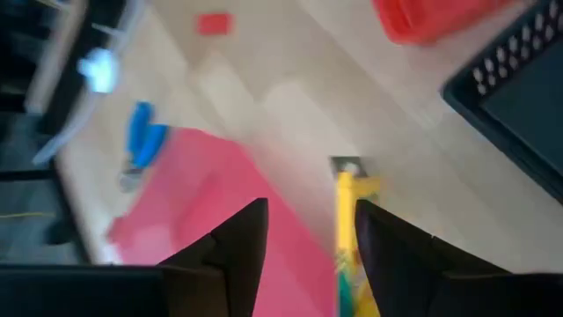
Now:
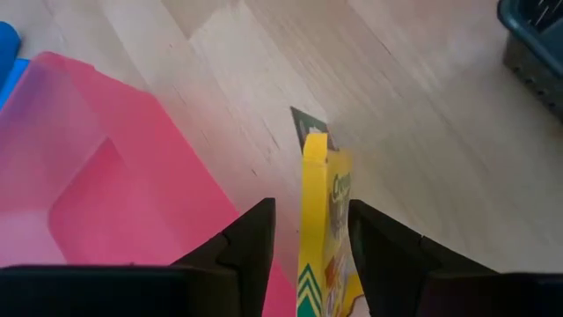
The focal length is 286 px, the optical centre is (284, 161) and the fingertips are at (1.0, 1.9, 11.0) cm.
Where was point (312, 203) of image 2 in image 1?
[343, 212]
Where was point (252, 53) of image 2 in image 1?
[303, 112]
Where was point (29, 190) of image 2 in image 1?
[160, 212]
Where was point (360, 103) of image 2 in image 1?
[381, 143]
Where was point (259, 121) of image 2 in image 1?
[311, 160]
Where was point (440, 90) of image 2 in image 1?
[437, 131]
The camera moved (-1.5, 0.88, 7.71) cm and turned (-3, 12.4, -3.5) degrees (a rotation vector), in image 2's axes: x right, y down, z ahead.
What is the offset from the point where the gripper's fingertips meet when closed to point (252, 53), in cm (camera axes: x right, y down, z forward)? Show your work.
Same point in image 1: (303, 112)
Lens distortion: small
Without the rotation = (303, 112) rotated by (3, -12.4, 3.5) degrees = (244, 95)
Parallax in y = 95 - 53 = 42 px
Pixels from centre = 95 - 161 = -66 px
Depth = (focal length * move down - pixels from centre * move ahead) / parallax = (286 * 0.88 - (-66) * 7.71) / 42 = (251.68 - (-508.86)) / 42 = 760.54 / 42 = 18.1 cm
Right of the camera = (x - centre x) * depth / focal length = (252 - 284) * 18.1 / 286 = -2.0 cm
Down from the camera = (y - centre y) * depth / focal length = (53 - 161) * 18.1 / 286 = -6.8 cm
From the fingertips = (right, down, depth) - fingertips = (-2.0, -6.8, 18.1) - (1.0, 1.9, 11.0) = (-3.0, -8.7, 7.1) cm
Would the fingertips close on that exact spot? no
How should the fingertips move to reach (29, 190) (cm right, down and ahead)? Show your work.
Same point in image 1: (160, 212)
Lens distortion: small
Without the rotation = (160, 212) rotated by (3, -12.4, 3.5) degrees = (76, 192)
Parallax in x = 76 - 29 = 47 px
Pixels from centre = 76 - 284 = -208 px
Depth = (focal length * move right - pixels from centre * move ahead) / parallax = (286 * (-1.5) - (-208) * 7.71) / 47 = (-429 - (-1603.68)) / 47 = 1174.68 / 47 = 25.0 cm
Right of the camera ~ -22.6 cm
Down from the camera ~ 2.6 cm
From the fingertips = (right, down, depth) - fingertips = (-22.6, 2.6, 25.0) - (1.0, 1.9, 11.0) = (-23.6, 0.7, 14.0) cm
Would the fingertips close on that exact spot? no
